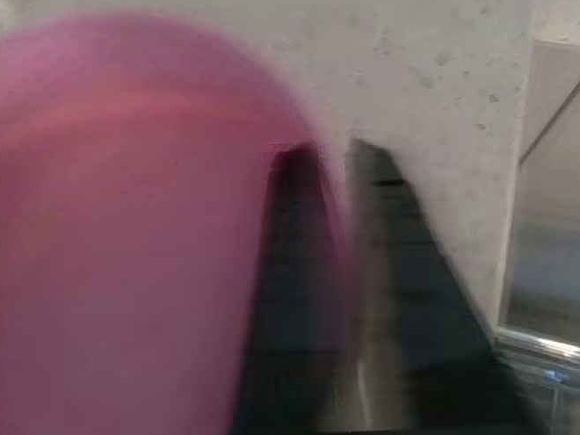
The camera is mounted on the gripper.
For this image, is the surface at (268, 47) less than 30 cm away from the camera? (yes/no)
yes
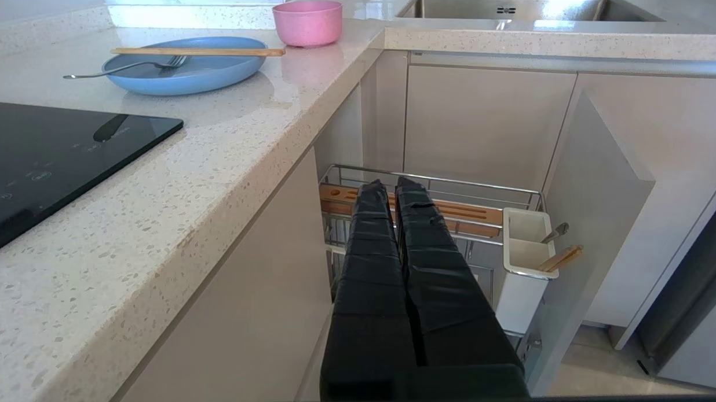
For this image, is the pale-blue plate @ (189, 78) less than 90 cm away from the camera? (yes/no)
yes
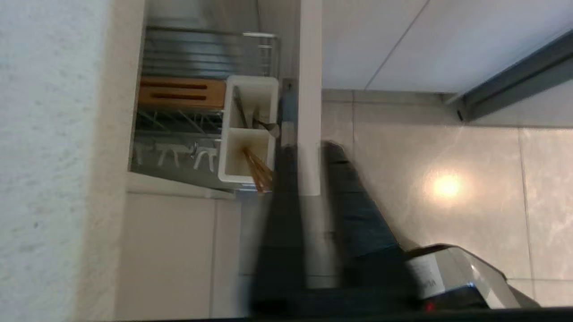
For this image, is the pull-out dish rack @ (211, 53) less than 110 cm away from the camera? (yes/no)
yes
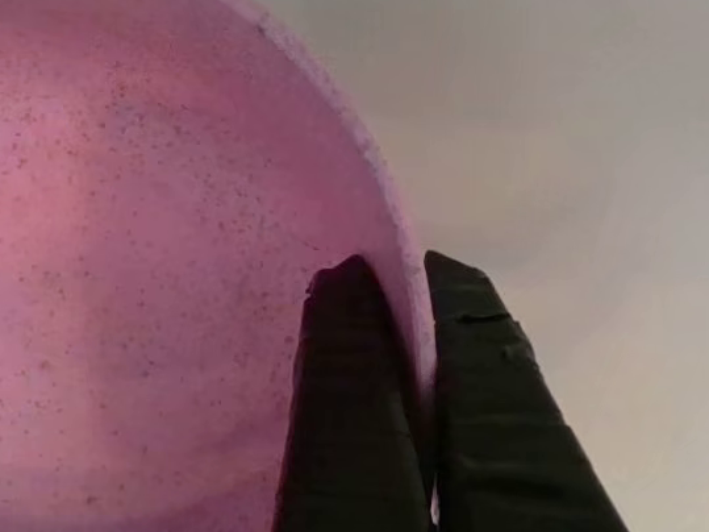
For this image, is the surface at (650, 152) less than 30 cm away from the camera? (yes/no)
yes
